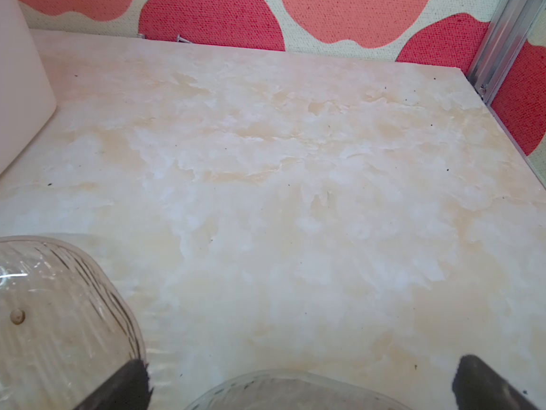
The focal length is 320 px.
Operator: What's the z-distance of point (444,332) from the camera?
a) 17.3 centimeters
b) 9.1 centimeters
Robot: a
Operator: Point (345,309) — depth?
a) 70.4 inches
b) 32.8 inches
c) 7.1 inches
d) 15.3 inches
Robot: c
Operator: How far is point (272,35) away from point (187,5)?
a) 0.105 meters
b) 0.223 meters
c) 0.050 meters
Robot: a
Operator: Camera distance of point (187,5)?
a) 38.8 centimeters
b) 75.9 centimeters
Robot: a
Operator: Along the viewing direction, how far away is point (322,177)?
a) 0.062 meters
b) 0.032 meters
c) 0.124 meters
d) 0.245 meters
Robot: d
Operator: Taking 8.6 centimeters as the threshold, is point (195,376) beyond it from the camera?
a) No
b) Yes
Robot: b
